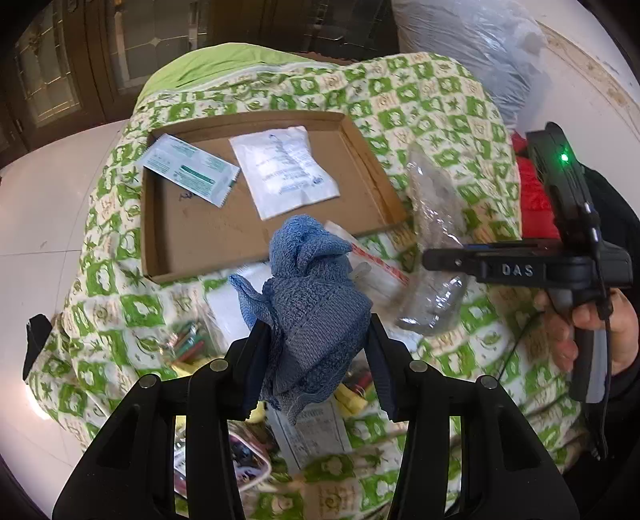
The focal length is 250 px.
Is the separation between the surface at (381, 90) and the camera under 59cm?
Yes

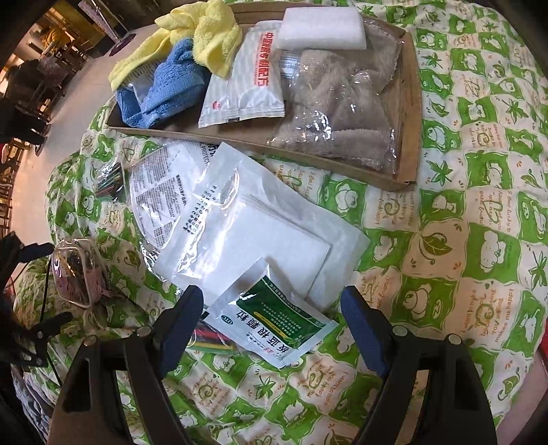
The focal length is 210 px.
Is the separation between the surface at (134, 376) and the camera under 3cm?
No

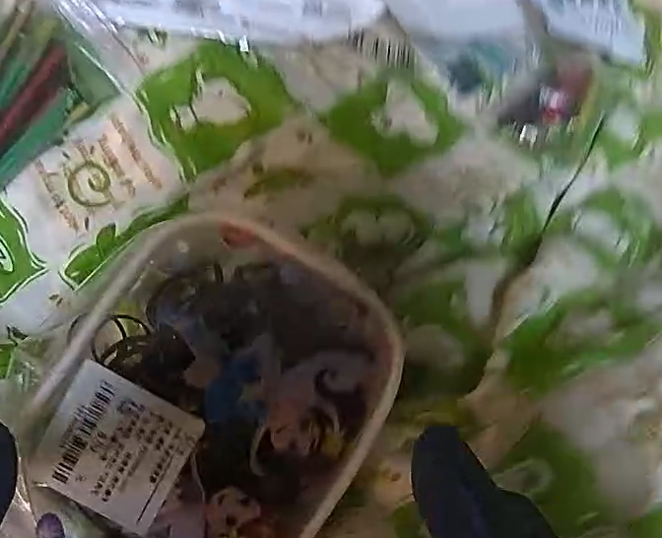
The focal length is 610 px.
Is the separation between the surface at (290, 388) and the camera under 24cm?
Yes

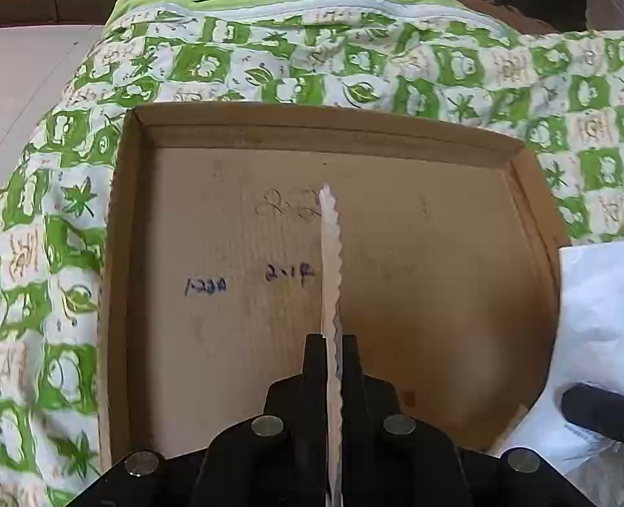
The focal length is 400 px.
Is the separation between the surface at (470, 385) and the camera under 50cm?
Yes

